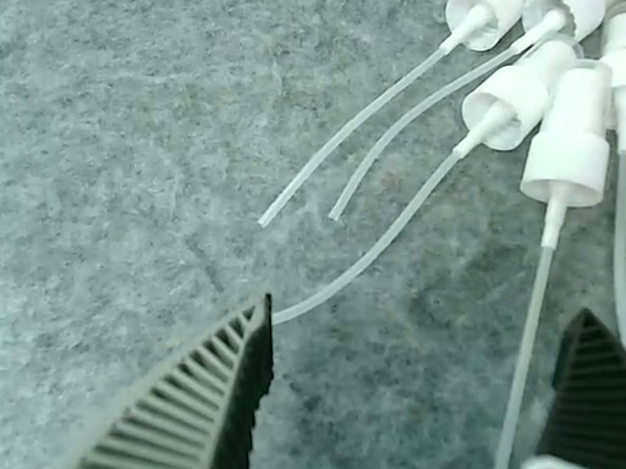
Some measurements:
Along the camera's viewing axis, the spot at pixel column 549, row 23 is 7.2 in out.
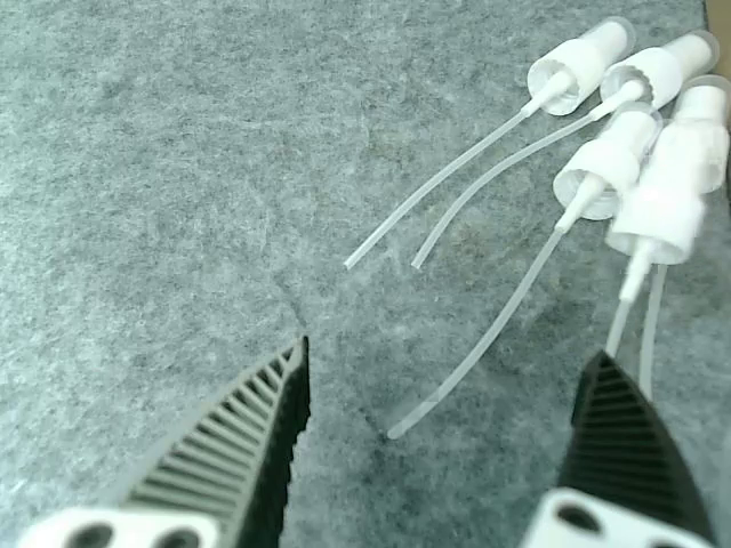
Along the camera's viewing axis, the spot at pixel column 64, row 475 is 6.4 in out.
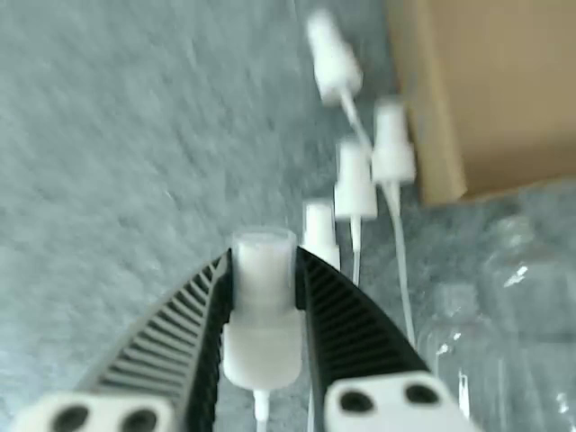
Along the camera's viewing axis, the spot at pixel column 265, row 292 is 4.8 in out.
